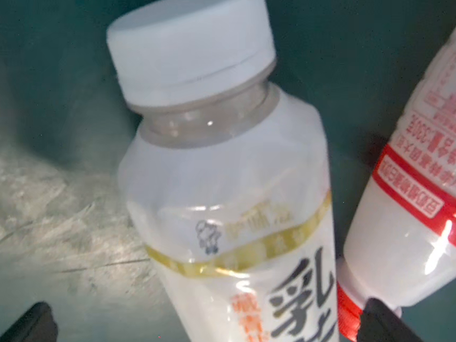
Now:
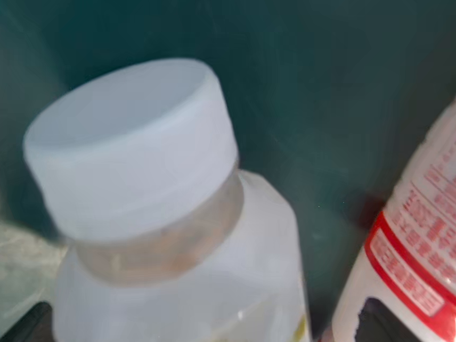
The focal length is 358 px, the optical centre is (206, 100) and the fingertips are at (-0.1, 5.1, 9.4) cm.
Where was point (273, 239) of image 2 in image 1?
[304, 124]
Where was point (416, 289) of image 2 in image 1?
[419, 196]
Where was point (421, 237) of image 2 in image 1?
[423, 152]
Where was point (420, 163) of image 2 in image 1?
[420, 92]
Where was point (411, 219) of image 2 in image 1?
[414, 139]
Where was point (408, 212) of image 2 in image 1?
[411, 133]
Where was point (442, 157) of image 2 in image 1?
[439, 82]
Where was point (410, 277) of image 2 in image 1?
[414, 187]
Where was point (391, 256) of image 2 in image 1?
[396, 174]
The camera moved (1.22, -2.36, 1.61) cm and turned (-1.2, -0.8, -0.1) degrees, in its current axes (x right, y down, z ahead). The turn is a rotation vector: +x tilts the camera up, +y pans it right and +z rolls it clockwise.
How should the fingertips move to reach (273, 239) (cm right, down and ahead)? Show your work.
Same point in image 1: (304, 124)
Lens distortion: small
With the camera's turn undone = (304, 124) rotated by (1.2, 0.8, 0.1) degrees = (309, 117)
Parallax in y = 117 − 239 = -122 px
Pixels from centre = 117 − 100 = 17 px
Depth = (focal length × move down − pixels from centre × move ahead) / parallax = (358 × (-2.36) − 17 × 1.61) / (-122) = (-844.88 − 27.37) / (-122) = -872.25 / (-122) = 7.1 cm
Right of the camera ≈ 1.3 cm
Down from the camera ≈ 2.6 cm
Offset = (right, down, depth) − fingertips = (1.3, 2.6, 7.1) − (-0.1, 5.1, 9.4) = (1.4, -2.5, -2.3) cm
Between the fingers? no
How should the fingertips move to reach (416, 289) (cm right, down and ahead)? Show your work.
Same point in image 1: (419, 196)
Lens distortion: small
With the camera's turn undone = (419, 196) rotated by (1.2, 0.8, 0.1) degrees = (424, 189)
Parallax in y = 189 − 289 = -100 px
Pixels from centre = 189 − 100 = 89 px
Depth = (focal length × move down − pixels from centre × move ahead) / parallax = (358 × (-2.36) − 89 × 1.61) / (-100) = (-844.88 − 143.29) / (-100) = -988.17 / (-100) = 9.9 cm
Right of the camera ≈ 5.8 cm
Down from the camera ≈ 4.9 cm
Offset = (right, down, depth) − fingertips = (5.8, 4.9, 9.9) − (-0.1, 5.1, 9.4) = (5.9, -0.2, 0.5) cm
Between the fingers? no
